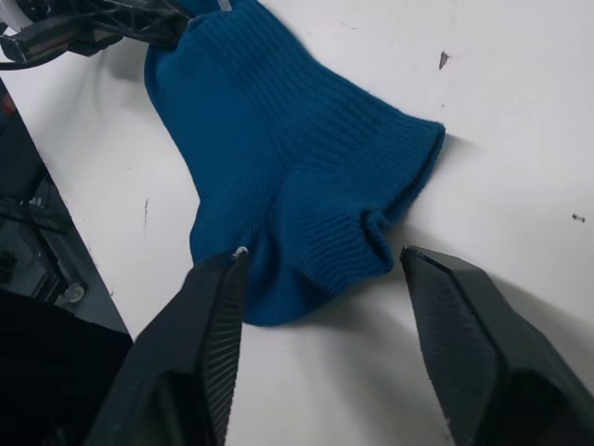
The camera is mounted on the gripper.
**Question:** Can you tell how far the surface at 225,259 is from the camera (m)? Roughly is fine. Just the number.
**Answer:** 0.08

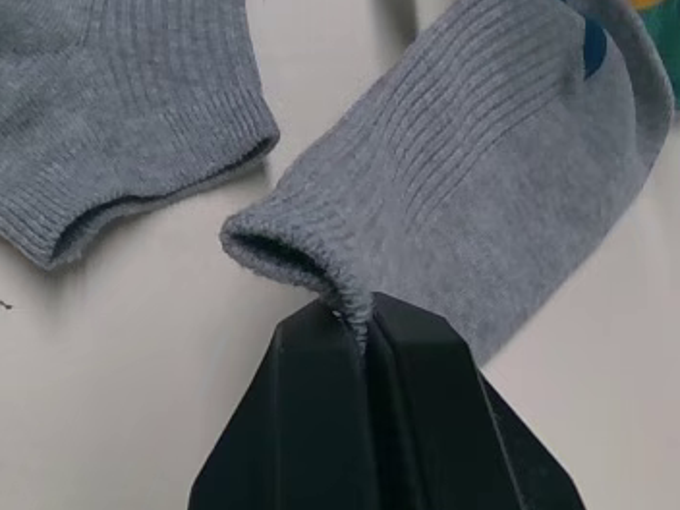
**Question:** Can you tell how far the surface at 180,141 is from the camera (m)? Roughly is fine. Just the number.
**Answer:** 0.17

